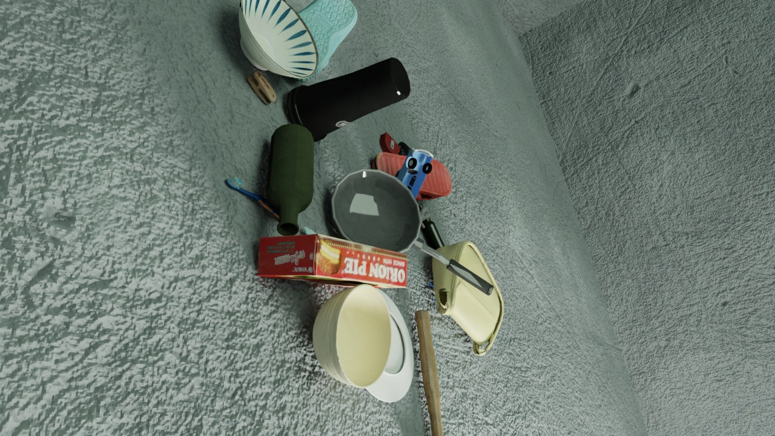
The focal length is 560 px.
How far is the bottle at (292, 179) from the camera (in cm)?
86.1
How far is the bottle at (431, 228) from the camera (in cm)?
129.5
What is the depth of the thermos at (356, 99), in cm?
99.6
